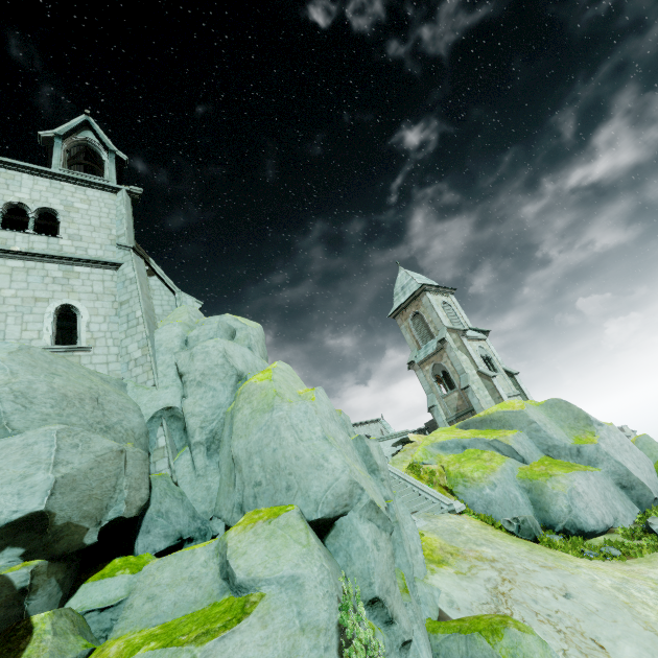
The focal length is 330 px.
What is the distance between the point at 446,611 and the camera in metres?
8.79

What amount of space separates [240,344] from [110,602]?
821cm

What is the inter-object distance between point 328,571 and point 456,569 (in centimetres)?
678

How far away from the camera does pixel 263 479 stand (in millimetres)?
7733

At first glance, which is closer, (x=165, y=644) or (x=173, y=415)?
(x=165, y=644)

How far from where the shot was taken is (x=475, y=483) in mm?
16833

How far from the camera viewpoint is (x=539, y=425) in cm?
2005

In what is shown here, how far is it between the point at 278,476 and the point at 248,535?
1.46m

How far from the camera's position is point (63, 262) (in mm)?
13402

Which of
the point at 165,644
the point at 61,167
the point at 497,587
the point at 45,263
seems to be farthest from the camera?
the point at 61,167

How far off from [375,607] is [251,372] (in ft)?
25.7

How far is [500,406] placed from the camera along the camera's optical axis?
2247cm

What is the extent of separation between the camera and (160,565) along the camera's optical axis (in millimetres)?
6362

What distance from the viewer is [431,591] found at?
9.17m

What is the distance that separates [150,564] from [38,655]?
1.75 meters

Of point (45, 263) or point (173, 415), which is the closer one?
point (173, 415)

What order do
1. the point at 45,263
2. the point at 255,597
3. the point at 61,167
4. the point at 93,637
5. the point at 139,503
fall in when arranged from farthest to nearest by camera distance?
1. the point at 61,167
2. the point at 45,263
3. the point at 139,503
4. the point at 93,637
5. the point at 255,597

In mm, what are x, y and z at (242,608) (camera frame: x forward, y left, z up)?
(5309, 1366, -4441)

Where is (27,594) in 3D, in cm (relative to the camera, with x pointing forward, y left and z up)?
(577, 521, -460)

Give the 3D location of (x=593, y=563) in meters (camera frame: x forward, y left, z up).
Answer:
(11.96, -9.45, -8.38)

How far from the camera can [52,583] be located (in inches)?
250

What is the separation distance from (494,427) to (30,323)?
24.4 metres
